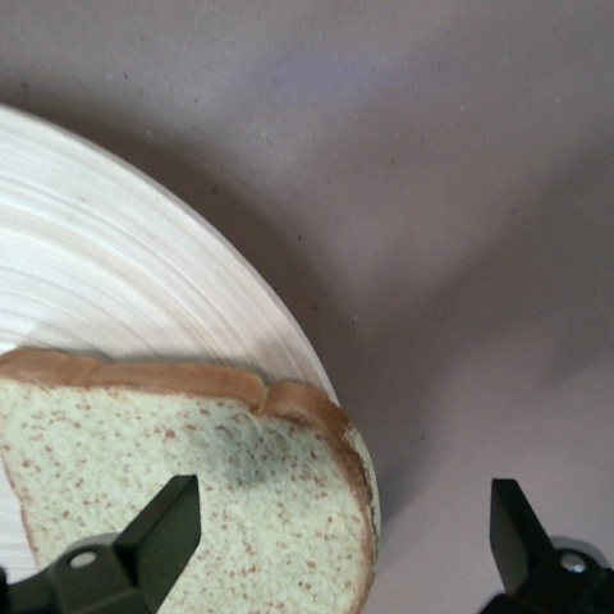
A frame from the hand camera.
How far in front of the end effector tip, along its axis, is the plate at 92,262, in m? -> 0.009
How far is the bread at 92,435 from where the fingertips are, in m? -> 0.090
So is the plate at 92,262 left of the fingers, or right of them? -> left
